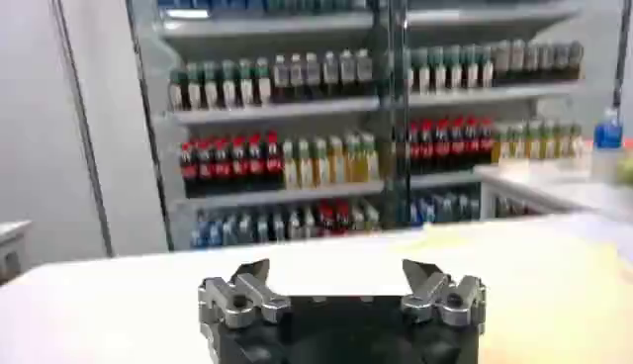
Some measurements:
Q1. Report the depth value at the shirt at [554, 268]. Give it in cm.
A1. 45.6 cm

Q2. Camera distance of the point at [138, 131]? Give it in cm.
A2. 190.1 cm

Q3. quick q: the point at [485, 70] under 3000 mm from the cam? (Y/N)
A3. Y

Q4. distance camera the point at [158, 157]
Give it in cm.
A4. 126.4 cm

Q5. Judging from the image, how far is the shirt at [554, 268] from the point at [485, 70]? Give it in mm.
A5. 1230 mm

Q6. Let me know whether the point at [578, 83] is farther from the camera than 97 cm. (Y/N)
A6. Y

